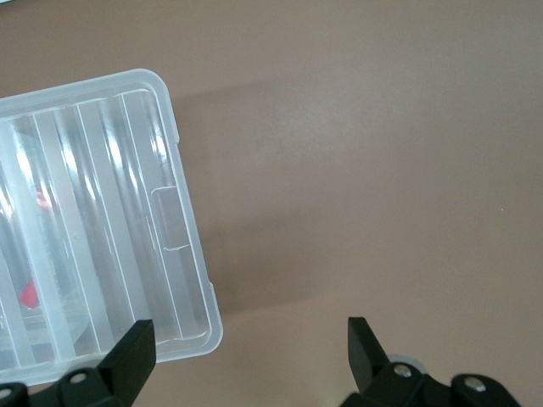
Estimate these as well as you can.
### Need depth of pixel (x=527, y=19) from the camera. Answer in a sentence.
Pixel (x=527, y=19) appears at a camera distance of 57.0 cm.

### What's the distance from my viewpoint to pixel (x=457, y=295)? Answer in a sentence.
The distance from the camera to pixel (x=457, y=295) is 63.0 cm.

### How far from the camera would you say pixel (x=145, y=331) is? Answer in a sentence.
Pixel (x=145, y=331) appears at a camera distance of 14.0 cm.

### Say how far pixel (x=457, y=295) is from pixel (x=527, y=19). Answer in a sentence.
The actual distance between pixel (x=457, y=295) and pixel (x=527, y=19) is close to 51.1 cm.

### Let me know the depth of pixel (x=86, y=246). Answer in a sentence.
The camera is separated from pixel (x=86, y=246) by 54.8 cm.

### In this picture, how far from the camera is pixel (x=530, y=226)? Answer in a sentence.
Along the camera's viewing axis, pixel (x=530, y=226) is 61.3 cm out.

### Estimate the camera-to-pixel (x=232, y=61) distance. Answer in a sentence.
Measured from the camera, pixel (x=232, y=61) is 58.5 cm away.

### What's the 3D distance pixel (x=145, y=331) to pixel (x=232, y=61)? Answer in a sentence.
Measured in 3D, the distance from pixel (x=145, y=331) to pixel (x=232, y=61) is 54.3 cm.

